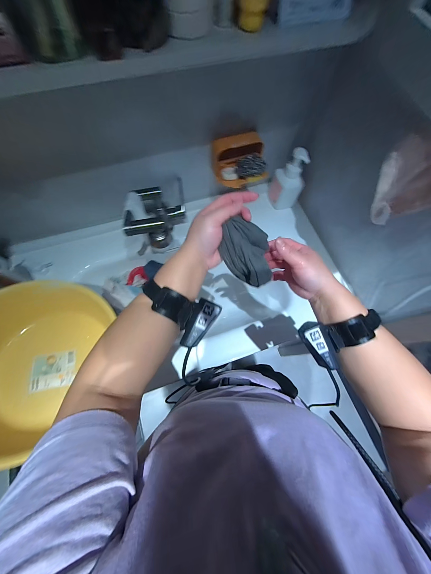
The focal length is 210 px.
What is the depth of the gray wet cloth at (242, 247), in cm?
29.3
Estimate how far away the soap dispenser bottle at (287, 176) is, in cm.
62.6
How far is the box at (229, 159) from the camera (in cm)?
53.0
